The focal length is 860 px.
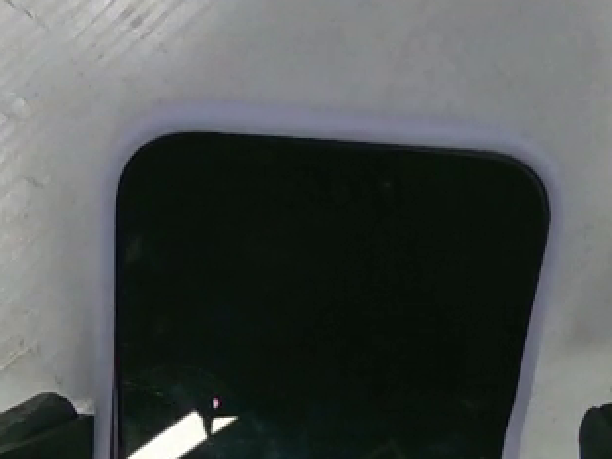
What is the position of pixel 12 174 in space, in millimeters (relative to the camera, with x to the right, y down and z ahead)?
(-48, -9, 143)

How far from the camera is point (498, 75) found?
144 mm

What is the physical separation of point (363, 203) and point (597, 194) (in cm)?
4.5

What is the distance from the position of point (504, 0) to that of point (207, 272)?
66 mm

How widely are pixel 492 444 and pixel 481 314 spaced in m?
0.027

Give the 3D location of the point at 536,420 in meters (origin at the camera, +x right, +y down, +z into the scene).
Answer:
(0.046, 0.038, 0.167)

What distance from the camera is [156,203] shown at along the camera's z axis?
0.450 feet

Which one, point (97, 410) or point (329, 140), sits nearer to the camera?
point (329, 140)

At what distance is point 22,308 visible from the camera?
150 millimetres

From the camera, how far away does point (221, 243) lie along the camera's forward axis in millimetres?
140

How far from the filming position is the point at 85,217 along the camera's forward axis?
0.146 m

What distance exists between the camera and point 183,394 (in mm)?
148

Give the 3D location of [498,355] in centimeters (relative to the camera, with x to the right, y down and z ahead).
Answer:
(3.4, 2.2, 14.9)

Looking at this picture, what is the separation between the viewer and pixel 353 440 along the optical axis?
0.153 m

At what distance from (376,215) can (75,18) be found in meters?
0.056

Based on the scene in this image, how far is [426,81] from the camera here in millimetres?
144

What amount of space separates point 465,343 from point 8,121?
84 millimetres

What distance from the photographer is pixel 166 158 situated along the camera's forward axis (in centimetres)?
13.5

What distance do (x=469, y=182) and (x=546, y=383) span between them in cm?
5.0
